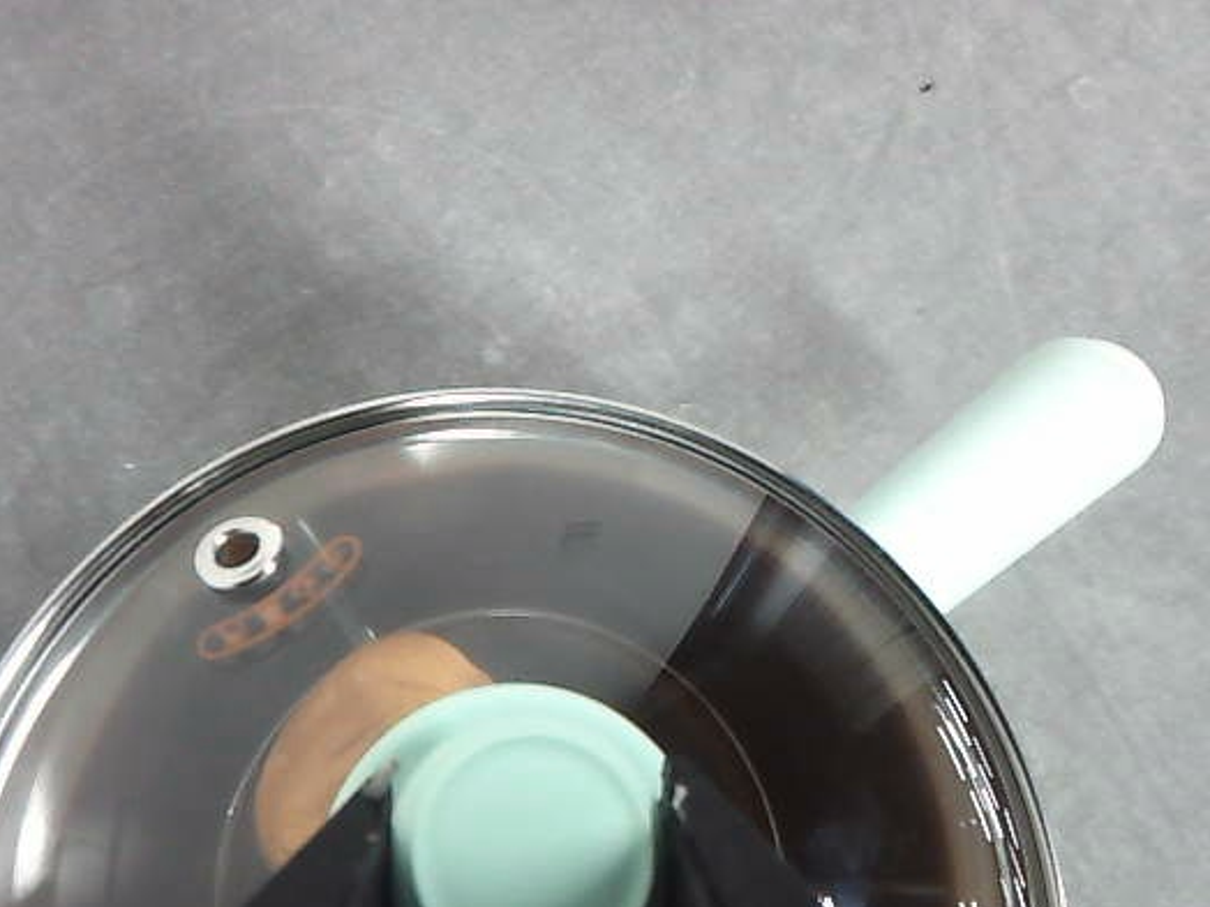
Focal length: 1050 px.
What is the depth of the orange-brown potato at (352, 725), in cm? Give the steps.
Physical size ≈ 3.8 cm
Endpoints: (255, 810), (448, 642)
Size in the image = √((448 - 255)² + (810 - 642)²) = 256 px
Depth = focal length · physical size / size in the image = 1050 · 3.8 / 256 = 15.6 cm
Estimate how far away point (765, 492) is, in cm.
16.7
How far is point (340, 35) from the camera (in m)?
0.365
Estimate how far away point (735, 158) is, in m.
0.357
